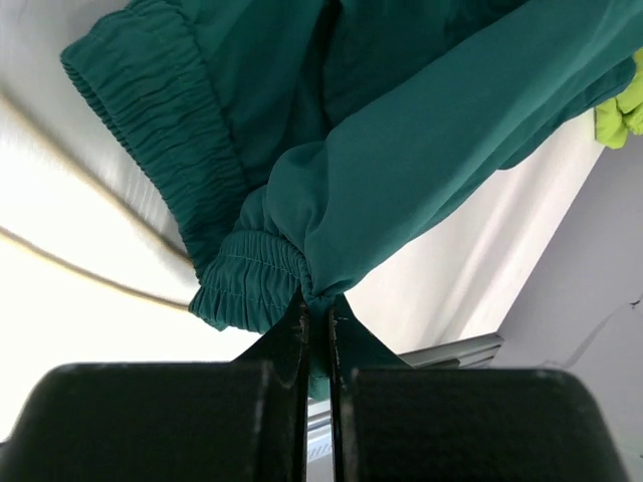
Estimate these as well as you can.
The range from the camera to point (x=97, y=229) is 20.4 cm.
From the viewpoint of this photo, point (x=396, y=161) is 17.4 cm away.
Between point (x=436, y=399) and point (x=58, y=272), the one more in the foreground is point (x=436, y=399).
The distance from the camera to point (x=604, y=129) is 60.3 cm.
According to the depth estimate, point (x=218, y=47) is 20.0 cm from the camera.
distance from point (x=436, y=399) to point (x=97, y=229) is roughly 21.7 cm
